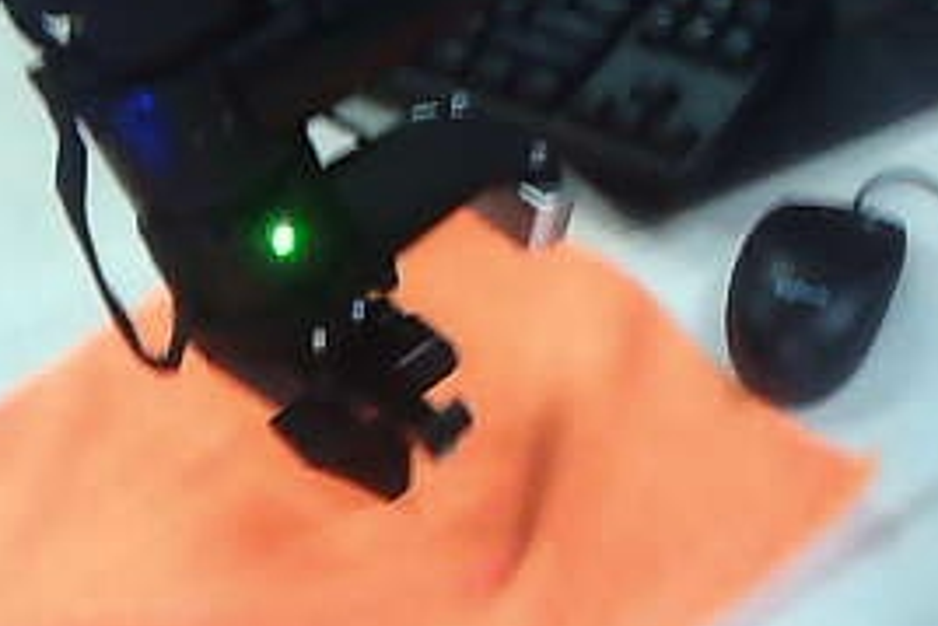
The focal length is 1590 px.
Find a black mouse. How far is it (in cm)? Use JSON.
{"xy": [813, 274], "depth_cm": 60.4}
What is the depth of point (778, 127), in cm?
70.6
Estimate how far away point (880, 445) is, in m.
0.587
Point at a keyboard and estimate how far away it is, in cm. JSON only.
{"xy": [635, 26], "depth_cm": 70.0}
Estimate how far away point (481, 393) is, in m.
0.613
